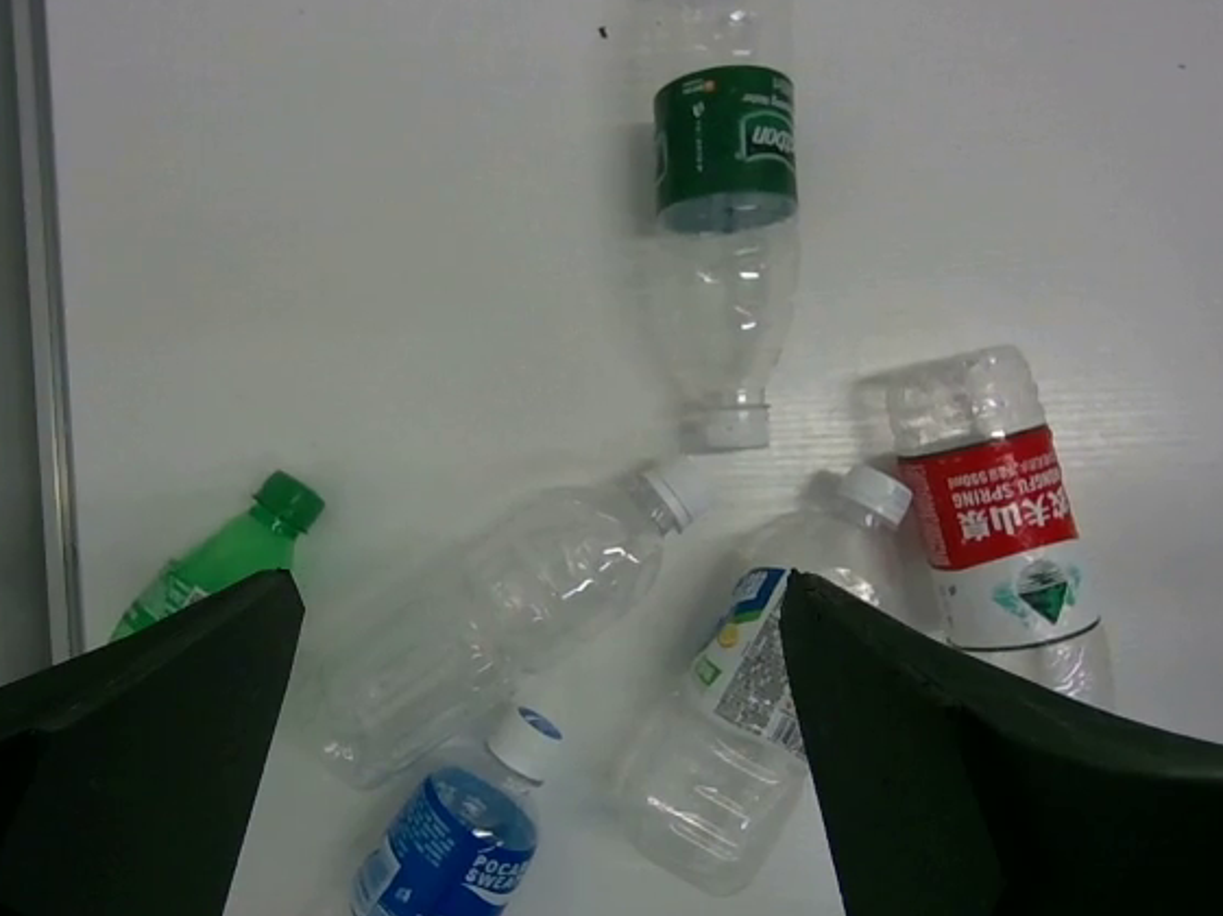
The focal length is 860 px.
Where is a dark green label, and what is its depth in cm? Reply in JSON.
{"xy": [727, 164], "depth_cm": 36.1}
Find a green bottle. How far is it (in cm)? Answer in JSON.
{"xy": [258, 537], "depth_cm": 40.0}
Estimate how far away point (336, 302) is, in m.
0.43
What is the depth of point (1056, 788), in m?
0.06
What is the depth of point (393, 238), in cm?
42.8
